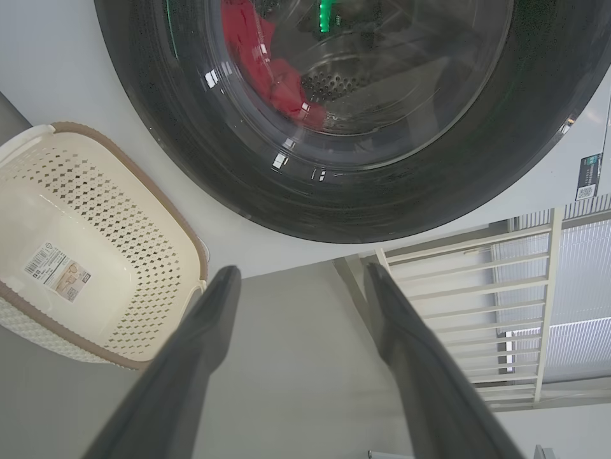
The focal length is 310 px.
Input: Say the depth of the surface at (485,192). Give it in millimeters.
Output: 349 mm
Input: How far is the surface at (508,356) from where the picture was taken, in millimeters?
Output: 1758 mm
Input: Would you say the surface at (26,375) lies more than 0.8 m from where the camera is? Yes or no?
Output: no
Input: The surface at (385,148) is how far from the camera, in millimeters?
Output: 390 mm
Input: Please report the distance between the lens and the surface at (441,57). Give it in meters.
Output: 0.338 m
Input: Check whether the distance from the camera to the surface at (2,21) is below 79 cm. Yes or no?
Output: yes
